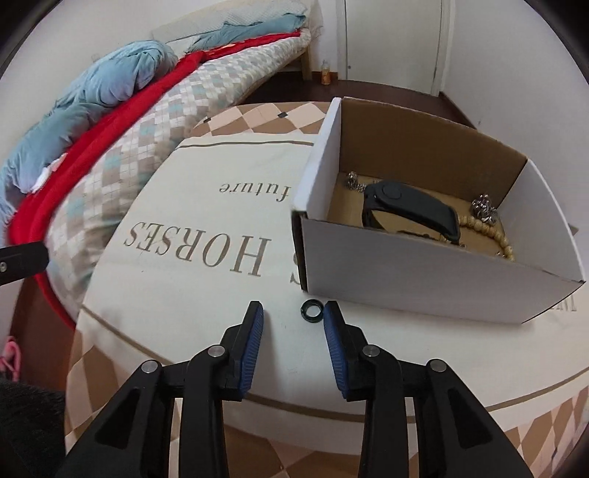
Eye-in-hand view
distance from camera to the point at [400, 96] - 1.340 m.
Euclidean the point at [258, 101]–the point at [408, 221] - 1.656 m.
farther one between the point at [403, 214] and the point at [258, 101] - The point at [258, 101].
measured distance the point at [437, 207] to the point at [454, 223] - 0.013 m.
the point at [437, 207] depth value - 0.100 m.
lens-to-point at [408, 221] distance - 0.102 m.
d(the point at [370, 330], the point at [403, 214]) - 0.066 m.
